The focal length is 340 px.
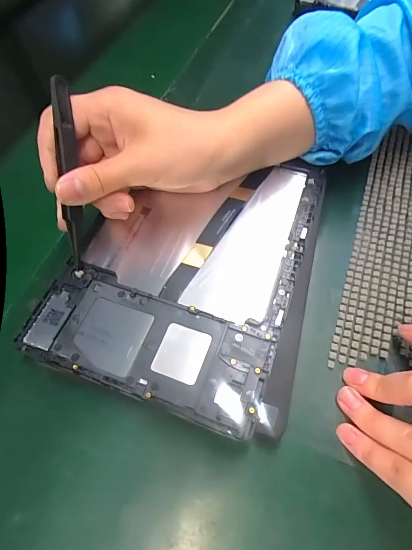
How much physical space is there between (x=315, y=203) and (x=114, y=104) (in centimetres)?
15.2

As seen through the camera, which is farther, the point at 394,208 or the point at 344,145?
the point at 394,208

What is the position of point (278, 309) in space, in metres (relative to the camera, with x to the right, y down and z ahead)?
(0.045, 0.021, 0.209)

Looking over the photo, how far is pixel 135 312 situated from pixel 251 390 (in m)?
0.084

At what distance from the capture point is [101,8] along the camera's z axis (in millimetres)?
796

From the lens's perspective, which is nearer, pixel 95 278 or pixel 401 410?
pixel 401 410

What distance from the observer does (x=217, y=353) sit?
0.197 meters

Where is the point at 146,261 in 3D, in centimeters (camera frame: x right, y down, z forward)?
(-4.5, -1.1, 26.2)

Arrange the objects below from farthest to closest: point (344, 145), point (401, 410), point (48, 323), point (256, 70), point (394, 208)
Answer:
point (256, 70) > point (394, 208) > point (344, 145) > point (48, 323) > point (401, 410)

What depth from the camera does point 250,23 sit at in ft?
1.468

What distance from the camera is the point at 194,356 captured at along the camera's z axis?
19.8 centimetres

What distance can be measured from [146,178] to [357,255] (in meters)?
0.163

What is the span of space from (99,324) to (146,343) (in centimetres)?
3.3

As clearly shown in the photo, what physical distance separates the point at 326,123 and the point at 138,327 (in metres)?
0.189

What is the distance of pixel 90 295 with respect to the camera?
8.62 inches

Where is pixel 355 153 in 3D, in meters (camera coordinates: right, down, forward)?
(0.116, -0.094, 0.265)

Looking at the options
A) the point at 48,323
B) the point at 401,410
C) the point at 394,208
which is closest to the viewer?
the point at 401,410

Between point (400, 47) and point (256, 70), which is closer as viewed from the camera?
point (400, 47)

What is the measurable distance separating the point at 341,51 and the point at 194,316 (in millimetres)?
192

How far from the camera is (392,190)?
0.287 m

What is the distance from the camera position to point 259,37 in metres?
0.423

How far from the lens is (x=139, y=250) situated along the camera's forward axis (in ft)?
0.855

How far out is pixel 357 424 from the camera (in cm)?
19.1
